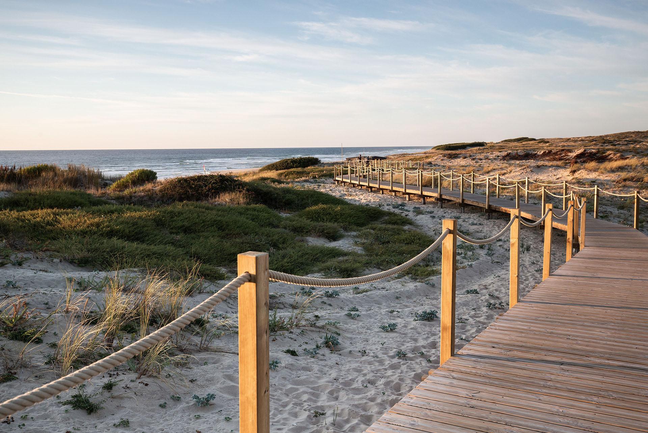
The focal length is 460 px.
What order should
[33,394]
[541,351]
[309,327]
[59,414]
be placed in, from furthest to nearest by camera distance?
[309,327], [541,351], [59,414], [33,394]

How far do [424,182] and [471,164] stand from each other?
10.5 meters

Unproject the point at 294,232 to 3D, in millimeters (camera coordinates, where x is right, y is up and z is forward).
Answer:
(-762, -414, 11930)

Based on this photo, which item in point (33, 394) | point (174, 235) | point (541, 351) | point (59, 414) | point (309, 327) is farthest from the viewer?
point (174, 235)

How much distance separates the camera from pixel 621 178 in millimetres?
20844

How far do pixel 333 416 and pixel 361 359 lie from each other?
1351 millimetres

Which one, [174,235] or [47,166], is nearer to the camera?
[174,235]

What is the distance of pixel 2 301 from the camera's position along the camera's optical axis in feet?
15.9

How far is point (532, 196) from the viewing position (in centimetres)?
1930

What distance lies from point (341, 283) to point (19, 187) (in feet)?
48.6

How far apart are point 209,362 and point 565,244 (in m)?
10.9

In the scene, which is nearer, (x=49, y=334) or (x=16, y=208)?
(x=49, y=334)

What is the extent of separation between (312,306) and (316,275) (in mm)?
1373

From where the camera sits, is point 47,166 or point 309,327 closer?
point 309,327

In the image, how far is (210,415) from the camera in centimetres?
360

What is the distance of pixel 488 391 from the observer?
127 inches

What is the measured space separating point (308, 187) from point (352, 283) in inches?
898

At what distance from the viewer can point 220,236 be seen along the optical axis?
398 inches

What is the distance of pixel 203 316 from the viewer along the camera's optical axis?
17.5 ft

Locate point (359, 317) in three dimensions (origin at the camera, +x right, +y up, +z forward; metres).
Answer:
(0.51, -1.44, 6.56)

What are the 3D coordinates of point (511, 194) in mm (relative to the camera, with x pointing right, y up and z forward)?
(8321, 975, 20328)

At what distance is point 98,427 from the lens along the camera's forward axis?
3.23m

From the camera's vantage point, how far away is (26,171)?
15.6 meters
